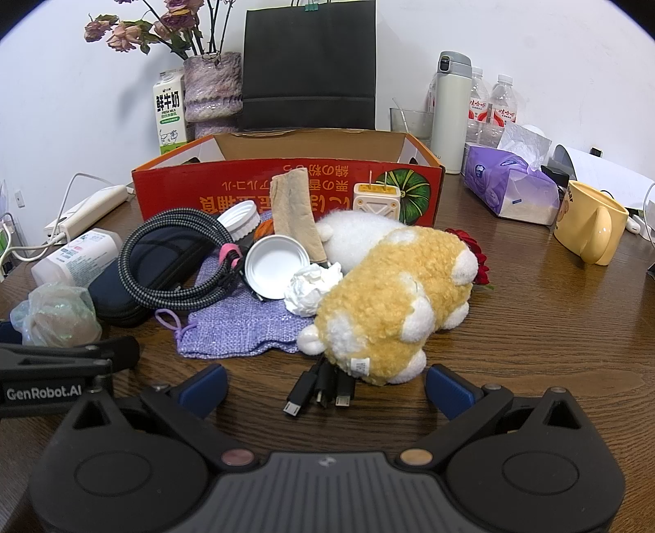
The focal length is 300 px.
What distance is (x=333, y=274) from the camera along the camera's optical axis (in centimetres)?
16.8

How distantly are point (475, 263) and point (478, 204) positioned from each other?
0.271 meters

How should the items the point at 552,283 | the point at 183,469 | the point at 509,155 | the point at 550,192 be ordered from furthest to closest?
the point at 509,155, the point at 550,192, the point at 552,283, the point at 183,469

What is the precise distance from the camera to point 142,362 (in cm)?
15.9

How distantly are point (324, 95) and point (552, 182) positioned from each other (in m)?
0.396

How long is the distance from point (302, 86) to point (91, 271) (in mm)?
465

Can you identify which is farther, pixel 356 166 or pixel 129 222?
pixel 129 222

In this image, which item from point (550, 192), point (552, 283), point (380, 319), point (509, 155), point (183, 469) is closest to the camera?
point (183, 469)

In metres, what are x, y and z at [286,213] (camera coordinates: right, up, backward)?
(-0.027, 0.053, -0.191)

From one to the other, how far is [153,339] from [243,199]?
0.163 meters

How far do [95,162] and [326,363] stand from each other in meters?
1.041

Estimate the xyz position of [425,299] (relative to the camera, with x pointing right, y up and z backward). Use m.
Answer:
(0.043, -0.001, -0.129)

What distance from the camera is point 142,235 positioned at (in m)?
0.193

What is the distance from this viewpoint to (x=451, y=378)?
10.8 centimetres

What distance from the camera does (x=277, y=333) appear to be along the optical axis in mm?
170

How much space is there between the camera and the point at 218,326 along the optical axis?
175mm

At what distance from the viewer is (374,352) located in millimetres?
128

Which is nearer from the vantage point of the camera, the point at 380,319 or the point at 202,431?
the point at 202,431

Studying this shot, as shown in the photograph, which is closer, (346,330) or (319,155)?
(346,330)

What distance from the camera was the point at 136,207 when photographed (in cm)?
37.2

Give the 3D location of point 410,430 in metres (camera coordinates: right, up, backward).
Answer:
(0.039, -0.063, -0.131)

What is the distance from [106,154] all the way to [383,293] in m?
1.000

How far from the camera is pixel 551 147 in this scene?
49.7cm
